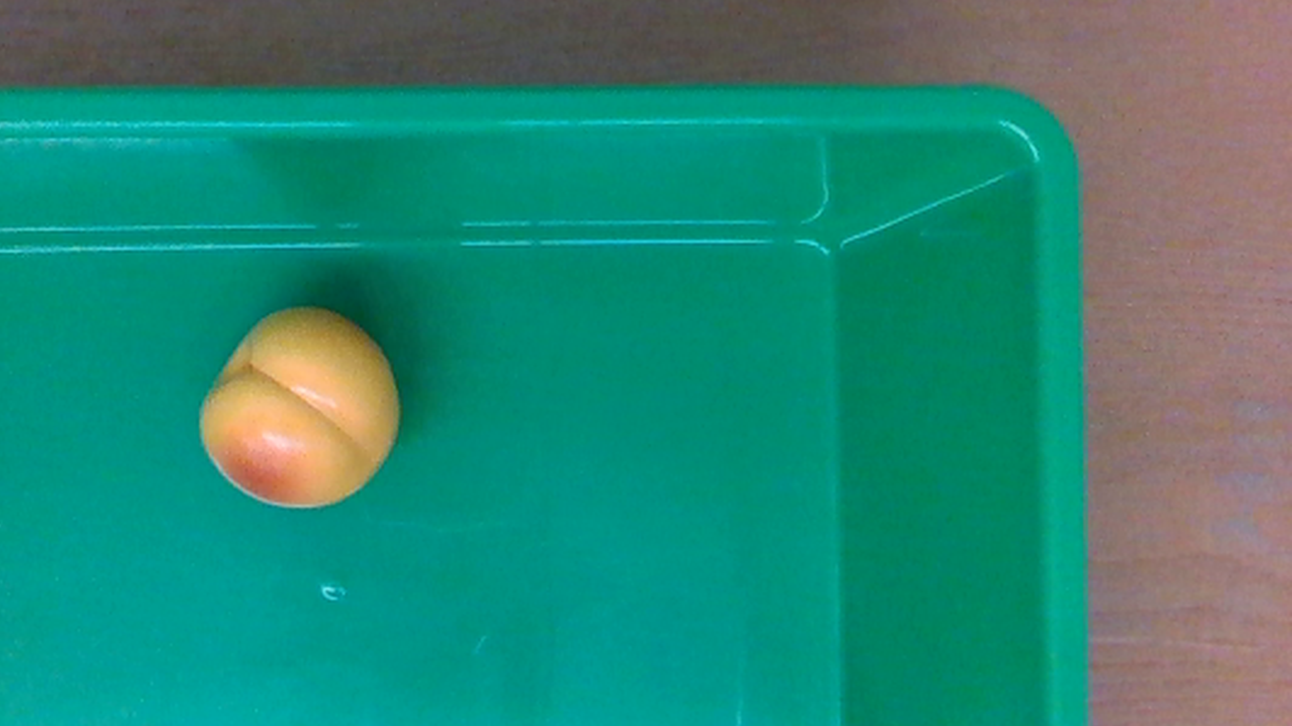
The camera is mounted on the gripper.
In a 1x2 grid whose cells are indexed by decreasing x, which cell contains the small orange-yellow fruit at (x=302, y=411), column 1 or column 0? Column 1
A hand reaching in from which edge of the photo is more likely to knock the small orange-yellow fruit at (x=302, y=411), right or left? Left
